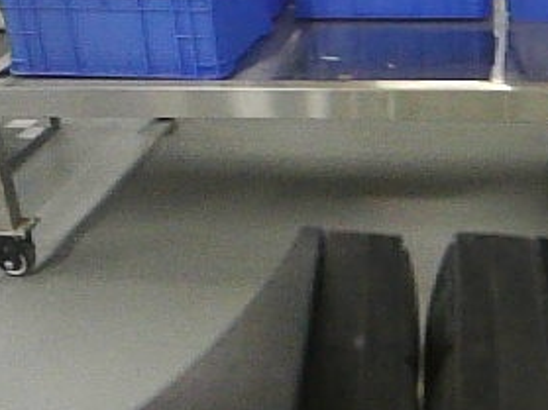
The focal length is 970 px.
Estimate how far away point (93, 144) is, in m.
2.301
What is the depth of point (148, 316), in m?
1.666
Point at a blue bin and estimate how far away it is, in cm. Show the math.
Location: (99, 12)
Endpoints: (2, 12), (270, 12)
Apparent size = 270 - 2 = 268 px
Actual size ~ 47.4 cm
Depth = focal length * actual size / apparent size = 970 * 47.4 / 268 = 171.6 cm
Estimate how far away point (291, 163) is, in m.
2.166
